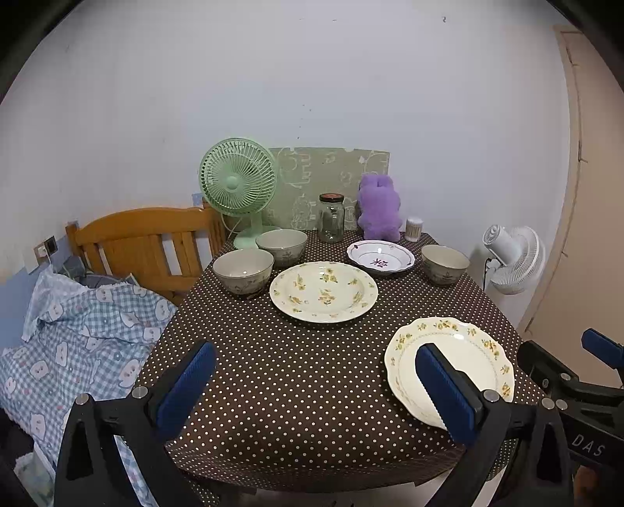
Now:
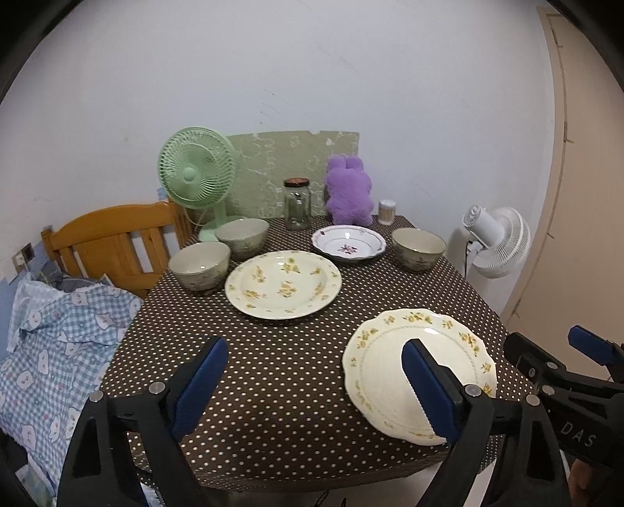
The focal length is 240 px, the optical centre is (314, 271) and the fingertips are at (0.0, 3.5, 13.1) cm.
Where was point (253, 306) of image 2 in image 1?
[298, 310]
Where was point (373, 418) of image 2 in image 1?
[412, 409]
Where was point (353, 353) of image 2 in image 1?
[392, 354]
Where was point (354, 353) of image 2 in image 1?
[393, 354]
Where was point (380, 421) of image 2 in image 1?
[417, 412]
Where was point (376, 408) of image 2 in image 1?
[413, 401]
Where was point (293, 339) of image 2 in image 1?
[335, 341]
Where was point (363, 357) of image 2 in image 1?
[400, 358]
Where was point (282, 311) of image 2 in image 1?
[326, 316]
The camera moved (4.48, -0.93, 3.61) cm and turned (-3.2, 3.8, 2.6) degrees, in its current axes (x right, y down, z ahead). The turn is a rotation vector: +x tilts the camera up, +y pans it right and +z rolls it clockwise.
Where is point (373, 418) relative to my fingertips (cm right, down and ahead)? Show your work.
In image 1: (412, 409)
Lens distortion: too large to triangulate
Depth ≈ 21.0 cm
Right of the camera ≈ 6.2 cm
Down from the camera ≈ 15.3 cm
Offset = (right, down, depth) - fingertips = (6.2, 15.3, 21.0) - (0.0, 3.5, 13.1) = (6.2, 11.8, 7.9) cm
Between the fingers? no
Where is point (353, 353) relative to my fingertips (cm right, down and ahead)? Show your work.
In image 1: (392, 354)
Lens distortion: too large to triangulate
Depth ≈ 28.7 cm
Right of the camera ≈ 4.9 cm
Down from the camera ≈ 10.4 cm
Offset = (right, down, depth) - fingertips = (4.9, 10.4, 28.7) - (0.0, 3.5, 13.1) = (4.9, 6.9, 15.6) cm
Between the fingers? no
